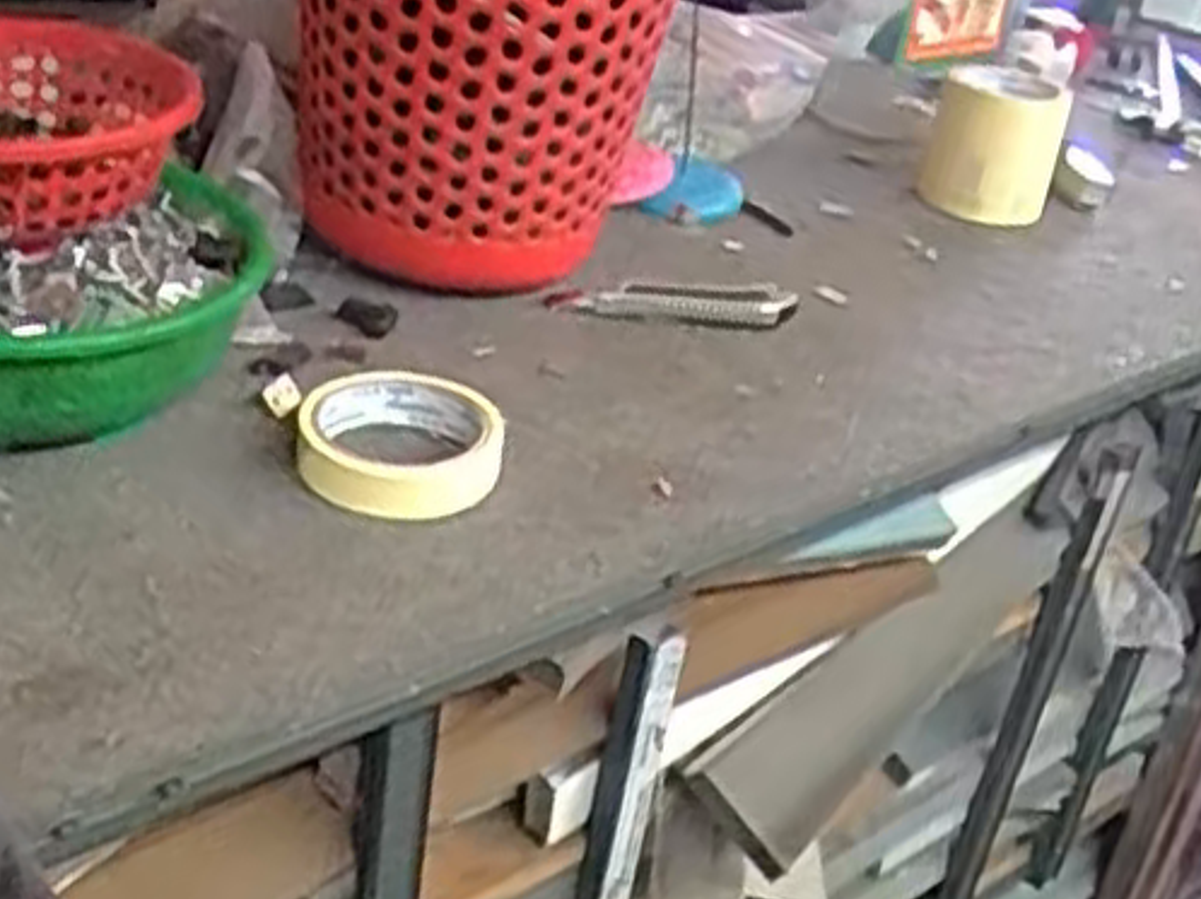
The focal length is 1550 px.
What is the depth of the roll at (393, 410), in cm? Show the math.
Edge pixels: (295, 443), (505, 443)
Actual size ~ 9.8 cm
Size in pixels = 505 - 295 = 210 px
Depth = focal length * actual size / size in pixels = 1550 * 9.8 / 210 = 72.3 cm
